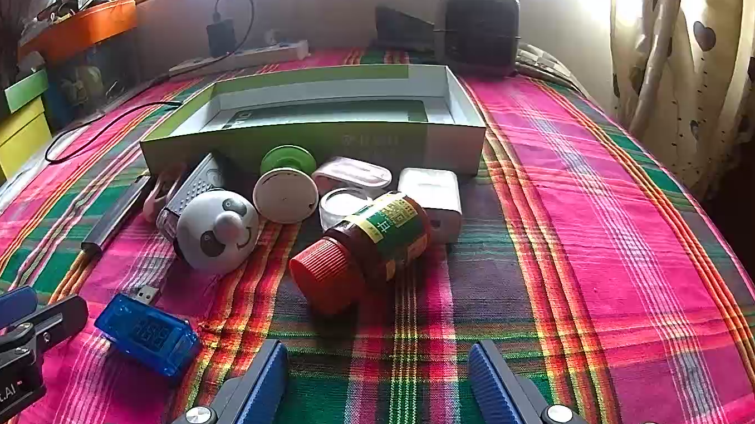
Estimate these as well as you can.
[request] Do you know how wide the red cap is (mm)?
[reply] 23
